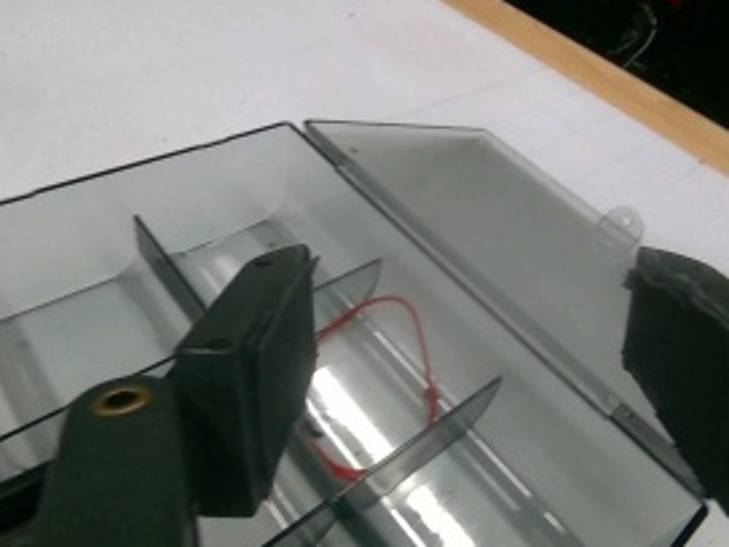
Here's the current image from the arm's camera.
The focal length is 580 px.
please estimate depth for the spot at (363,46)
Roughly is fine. It's 14 inches away.
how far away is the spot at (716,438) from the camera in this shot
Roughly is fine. Depth: 3 inches.
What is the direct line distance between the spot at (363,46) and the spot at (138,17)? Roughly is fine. About 5 inches.
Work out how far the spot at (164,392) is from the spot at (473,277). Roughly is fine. Close to 5 inches.
